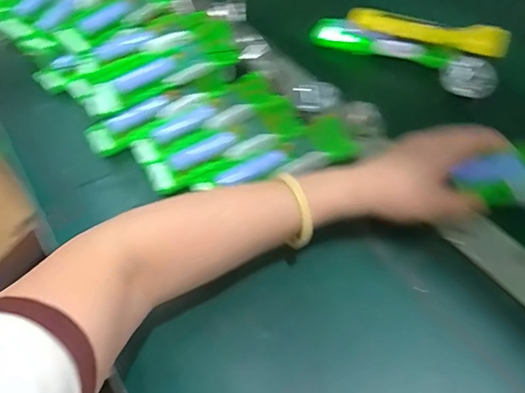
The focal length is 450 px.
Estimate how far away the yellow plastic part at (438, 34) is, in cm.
53.6
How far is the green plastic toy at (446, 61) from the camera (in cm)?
53.9
